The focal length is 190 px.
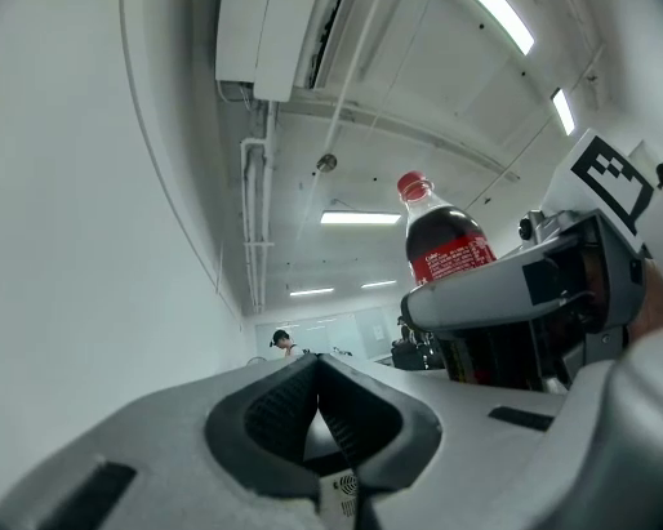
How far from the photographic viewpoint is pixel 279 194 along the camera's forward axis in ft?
9.102

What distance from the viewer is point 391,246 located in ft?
17.243

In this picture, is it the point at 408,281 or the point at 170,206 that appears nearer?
the point at 170,206

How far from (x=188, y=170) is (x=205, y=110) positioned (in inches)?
23.95

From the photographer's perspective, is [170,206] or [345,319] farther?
[345,319]

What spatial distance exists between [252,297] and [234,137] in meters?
3.230

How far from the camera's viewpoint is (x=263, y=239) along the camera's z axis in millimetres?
2287

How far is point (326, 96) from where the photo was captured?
1.500 meters

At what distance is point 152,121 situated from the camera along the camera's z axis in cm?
48.8

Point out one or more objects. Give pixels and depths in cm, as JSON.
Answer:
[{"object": "bottle", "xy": [445, 240], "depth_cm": 12.6}]

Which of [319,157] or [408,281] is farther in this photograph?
[408,281]

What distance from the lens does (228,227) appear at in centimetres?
286.3

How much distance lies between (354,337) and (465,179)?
16.113 ft

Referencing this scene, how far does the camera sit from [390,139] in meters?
2.310

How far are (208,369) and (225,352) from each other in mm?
852

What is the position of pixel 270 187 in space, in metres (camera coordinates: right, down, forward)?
(-0.559, -0.718, 1.662)

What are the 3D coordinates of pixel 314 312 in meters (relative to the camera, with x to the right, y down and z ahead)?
(-0.513, 1.442, 5.748)

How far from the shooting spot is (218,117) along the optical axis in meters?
1.287
